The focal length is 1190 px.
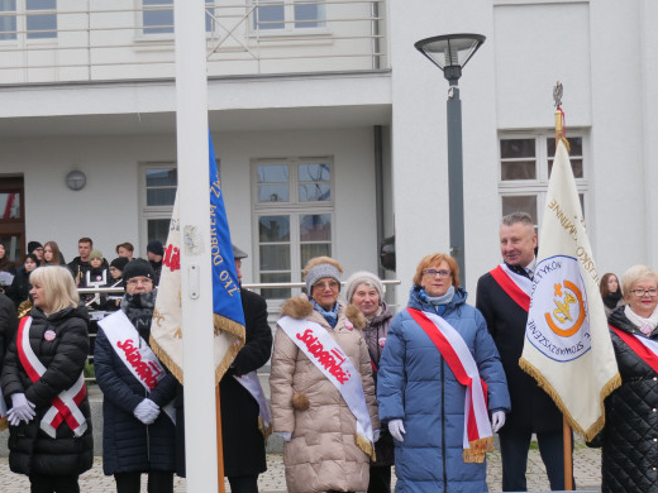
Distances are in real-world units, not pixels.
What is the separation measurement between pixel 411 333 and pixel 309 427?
87cm

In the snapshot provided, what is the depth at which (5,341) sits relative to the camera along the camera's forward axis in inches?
306

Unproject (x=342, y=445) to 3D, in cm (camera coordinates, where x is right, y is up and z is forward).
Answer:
(8, -123, 730)

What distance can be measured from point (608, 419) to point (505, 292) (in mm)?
1160

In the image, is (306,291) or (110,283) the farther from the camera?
(110,283)

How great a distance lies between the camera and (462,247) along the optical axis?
11.9 m

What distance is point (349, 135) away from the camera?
1871 cm

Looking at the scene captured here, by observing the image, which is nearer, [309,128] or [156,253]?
[156,253]

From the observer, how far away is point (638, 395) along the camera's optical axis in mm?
7291

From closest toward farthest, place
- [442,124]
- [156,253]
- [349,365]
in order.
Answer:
[349,365] < [156,253] < [442,124]

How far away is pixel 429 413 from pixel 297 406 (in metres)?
0.82

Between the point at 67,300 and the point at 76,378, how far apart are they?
0.56m

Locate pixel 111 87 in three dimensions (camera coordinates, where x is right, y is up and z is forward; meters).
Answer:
(-3.04, 2.22, 16.76)

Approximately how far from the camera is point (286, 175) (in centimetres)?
1893

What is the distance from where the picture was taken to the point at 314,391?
7417mm

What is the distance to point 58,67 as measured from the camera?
1855 cm

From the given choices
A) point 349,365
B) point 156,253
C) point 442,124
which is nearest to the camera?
point 349,365

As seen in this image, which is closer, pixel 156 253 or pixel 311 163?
pixel 156 253

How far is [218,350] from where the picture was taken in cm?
702

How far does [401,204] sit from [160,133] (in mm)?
4544

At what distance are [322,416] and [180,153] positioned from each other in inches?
98.9

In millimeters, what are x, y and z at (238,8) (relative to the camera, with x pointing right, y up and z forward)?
(-1377, 3609, 18258)

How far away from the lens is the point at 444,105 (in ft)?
54.3
